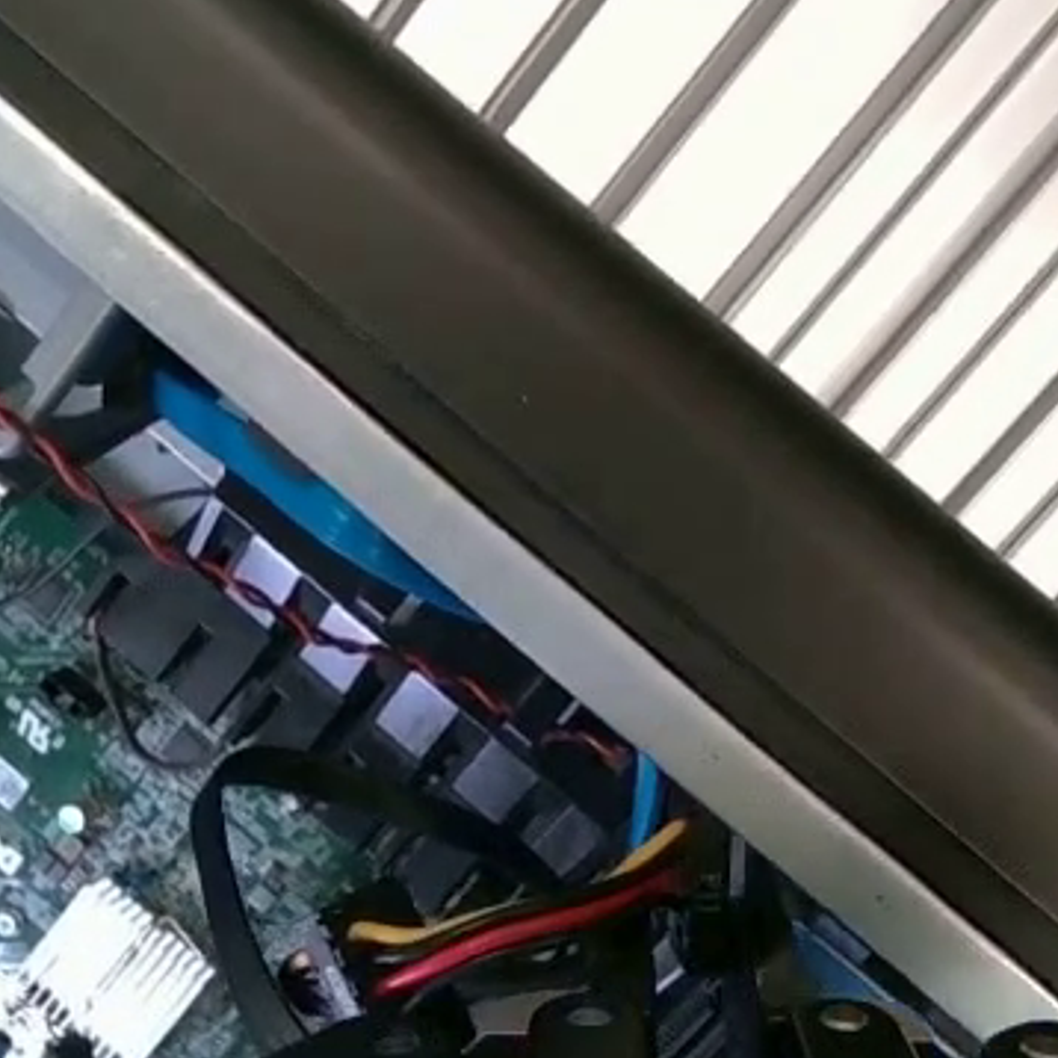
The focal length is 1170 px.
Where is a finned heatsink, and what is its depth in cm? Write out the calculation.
Pixel: (119, 956)
Edges: (49, 928), (177, 1024)
Size in the image = sqrt((177 - 49)**2 + (1024 - 928)**2) = 160 px
Actual size ~ 4.6 cm
Depth = focal length * actual size / size in the image = 1170 * 4.6 / 160 = 33.6 cm
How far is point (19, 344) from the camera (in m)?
0.27
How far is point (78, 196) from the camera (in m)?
0.15
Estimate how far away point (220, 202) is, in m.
0.15
